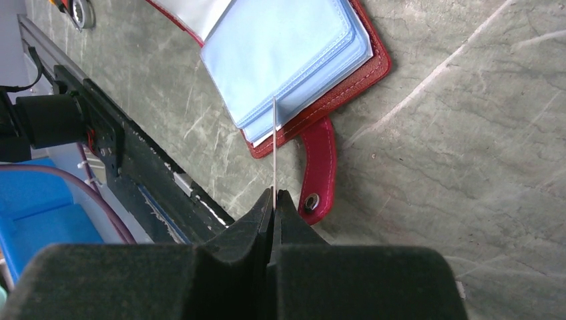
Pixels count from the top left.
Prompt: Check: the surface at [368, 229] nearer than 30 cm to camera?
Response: Yep

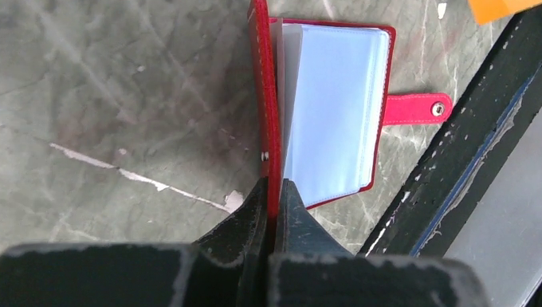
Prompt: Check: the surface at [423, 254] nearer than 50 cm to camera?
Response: Yep

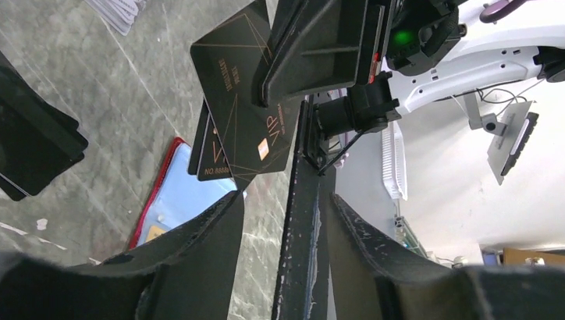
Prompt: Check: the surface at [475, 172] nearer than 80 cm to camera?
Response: Nope

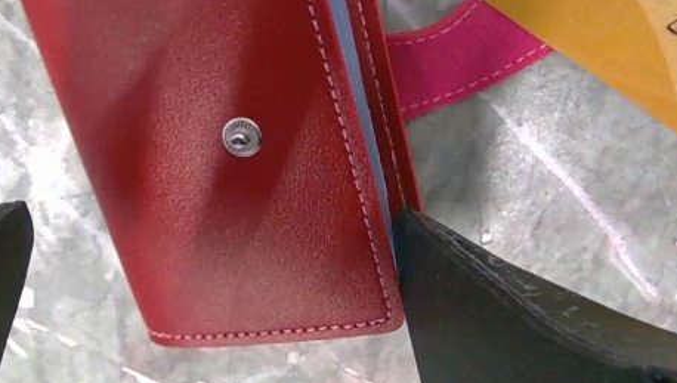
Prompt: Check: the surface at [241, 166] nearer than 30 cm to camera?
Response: Yep

